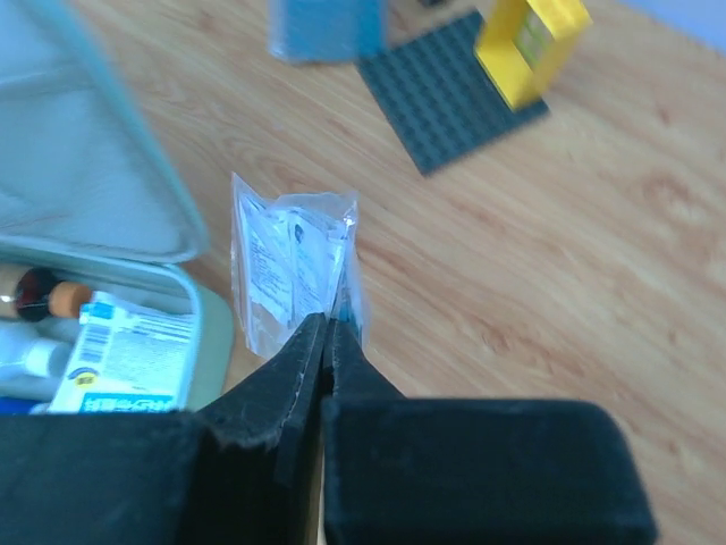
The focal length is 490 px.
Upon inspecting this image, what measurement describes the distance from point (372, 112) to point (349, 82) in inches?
1.55

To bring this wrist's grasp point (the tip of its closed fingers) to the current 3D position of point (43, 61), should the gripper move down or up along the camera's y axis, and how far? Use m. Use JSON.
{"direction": "up", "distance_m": 0.091}

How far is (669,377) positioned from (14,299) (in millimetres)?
507

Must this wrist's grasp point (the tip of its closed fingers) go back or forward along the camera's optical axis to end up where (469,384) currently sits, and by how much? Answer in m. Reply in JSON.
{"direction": "forward", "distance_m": 0.234}

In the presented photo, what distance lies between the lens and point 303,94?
453mm

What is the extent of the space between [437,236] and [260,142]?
0.598 feet

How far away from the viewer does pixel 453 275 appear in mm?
406

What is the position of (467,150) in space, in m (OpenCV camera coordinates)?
(0.091, -0.106, 0.425)

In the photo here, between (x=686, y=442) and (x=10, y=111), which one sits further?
(x=686, y=442)

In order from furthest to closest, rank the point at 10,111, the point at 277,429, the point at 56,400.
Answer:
1. the point at 56,400
2. the point at 10,111
3. the point at 277,429

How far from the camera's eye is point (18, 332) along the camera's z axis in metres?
0.361

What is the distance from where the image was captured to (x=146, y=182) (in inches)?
9.26

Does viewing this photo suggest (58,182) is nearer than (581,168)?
Yes

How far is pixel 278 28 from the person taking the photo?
45.2 cm

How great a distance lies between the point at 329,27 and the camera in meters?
0.445

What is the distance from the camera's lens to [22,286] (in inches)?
14.29

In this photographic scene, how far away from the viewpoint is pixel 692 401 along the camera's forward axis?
1.233ft

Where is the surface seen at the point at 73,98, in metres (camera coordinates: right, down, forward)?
(-0.113, -0.068, 0.184)

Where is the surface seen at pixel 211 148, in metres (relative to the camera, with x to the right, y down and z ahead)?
(-0.140, -0.115, 0.443)

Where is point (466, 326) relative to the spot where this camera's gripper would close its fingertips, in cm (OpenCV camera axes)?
(9.4, 2.6, 24.6)

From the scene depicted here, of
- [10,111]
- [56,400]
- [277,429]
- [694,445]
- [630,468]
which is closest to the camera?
[630,468]

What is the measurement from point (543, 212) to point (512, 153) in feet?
0.197

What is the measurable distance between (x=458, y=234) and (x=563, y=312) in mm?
104

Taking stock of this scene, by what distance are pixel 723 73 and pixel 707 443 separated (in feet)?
1.064

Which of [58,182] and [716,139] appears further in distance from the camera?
[716,139]

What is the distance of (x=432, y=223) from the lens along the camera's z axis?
41.8cm

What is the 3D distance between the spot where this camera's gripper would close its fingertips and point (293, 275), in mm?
20
